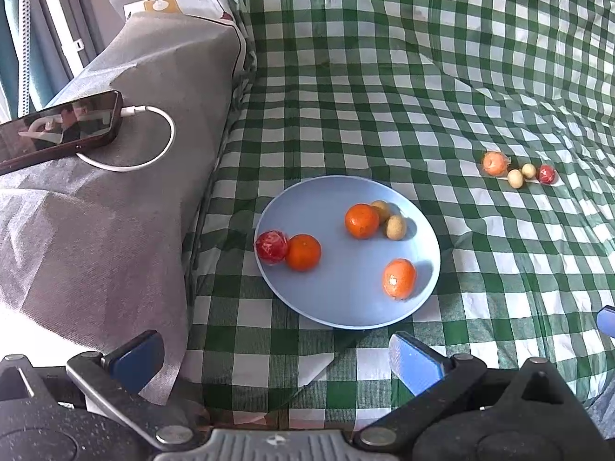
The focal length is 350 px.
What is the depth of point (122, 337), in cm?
22.9
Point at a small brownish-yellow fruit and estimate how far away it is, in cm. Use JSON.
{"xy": [395, 228], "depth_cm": 36.5}
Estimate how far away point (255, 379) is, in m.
0.294
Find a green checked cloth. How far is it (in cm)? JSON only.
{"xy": [403, 60], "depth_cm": 56.1}
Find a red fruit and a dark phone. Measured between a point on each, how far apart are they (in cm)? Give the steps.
Red fruit: pixel (271, 245), depth: about 33.1 cm
Dark phone: pixel (85, 123), depth: about 25.1 cm
Gap in the image plane: about 19.1 cm
Depth gap = 33.1 - 25.1 = 8.0 cm
Distance = sqrt(gap in the image plane^2 + depth gap^2) = sqrt(19.1^2 + 8.0^2) = 20.7 cm
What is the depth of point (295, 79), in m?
0.593
